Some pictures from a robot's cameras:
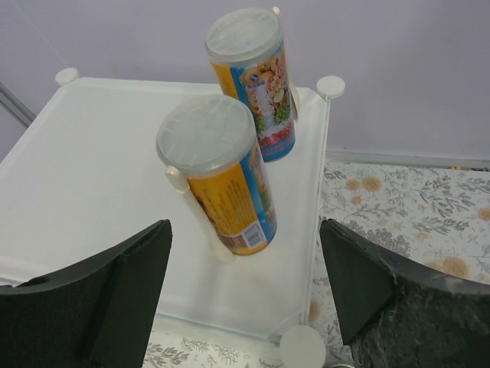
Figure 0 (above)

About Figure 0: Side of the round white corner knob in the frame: right.
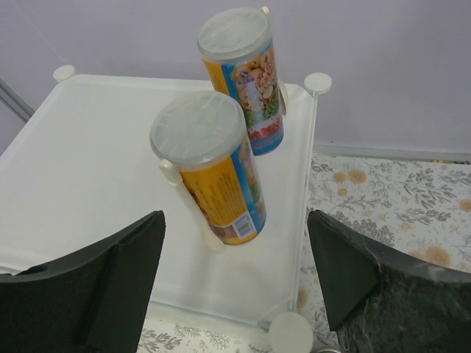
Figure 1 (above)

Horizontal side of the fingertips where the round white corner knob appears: right
